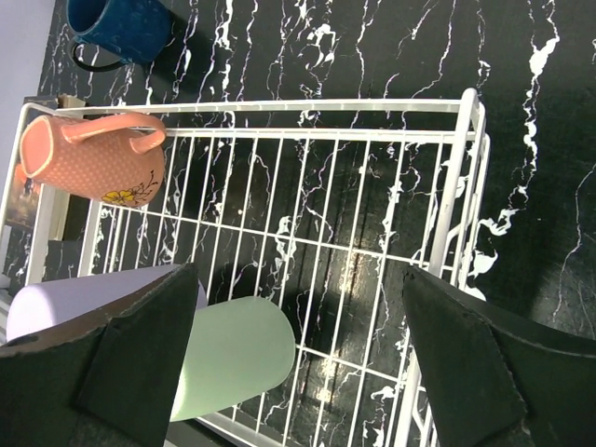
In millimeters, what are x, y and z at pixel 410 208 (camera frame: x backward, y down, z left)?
(-300, -16, -89)

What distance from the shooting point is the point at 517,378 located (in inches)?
2.71

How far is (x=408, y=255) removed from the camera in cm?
29.8

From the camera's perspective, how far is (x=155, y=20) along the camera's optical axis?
1.423 feet

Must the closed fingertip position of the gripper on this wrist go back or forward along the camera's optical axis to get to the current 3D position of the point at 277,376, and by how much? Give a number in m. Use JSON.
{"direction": "forward", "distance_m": 0.128}

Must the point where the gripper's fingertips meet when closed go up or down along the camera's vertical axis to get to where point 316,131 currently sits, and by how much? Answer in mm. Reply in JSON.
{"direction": "up", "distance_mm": 94}

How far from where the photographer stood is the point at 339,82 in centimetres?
34.0

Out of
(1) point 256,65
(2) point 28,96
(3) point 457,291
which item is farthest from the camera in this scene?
(2) point 28,96

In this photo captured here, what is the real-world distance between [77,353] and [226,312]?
195mm

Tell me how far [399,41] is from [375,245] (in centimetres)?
17.9

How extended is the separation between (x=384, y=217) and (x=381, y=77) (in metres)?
0.124

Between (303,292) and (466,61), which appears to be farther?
(303,292)

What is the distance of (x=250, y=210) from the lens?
37.8 centimetres

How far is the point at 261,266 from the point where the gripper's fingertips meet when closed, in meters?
0.217

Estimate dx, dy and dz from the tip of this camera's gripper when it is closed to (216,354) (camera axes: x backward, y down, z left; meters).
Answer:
(-0.077, 0.060, 0.051)

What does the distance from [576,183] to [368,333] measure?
7.43 inches

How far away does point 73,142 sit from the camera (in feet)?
0.999

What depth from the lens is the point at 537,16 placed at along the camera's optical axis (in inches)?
10.49

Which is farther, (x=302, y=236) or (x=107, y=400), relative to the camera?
(x=302, y=236)

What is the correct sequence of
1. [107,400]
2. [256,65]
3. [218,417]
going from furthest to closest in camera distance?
1. [256,65]
2. [218,417]
3. [107,400]

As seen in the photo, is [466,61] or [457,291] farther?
[466,61]

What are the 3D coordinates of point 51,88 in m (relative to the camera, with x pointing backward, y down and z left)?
(-0.586, -0.225, 0.406)

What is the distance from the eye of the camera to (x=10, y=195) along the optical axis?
58.0cm

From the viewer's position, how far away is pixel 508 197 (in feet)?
0.874

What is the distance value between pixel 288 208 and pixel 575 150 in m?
0.231

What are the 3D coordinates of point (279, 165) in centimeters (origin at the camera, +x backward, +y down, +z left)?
(-36.4, -6.2, 2.2)
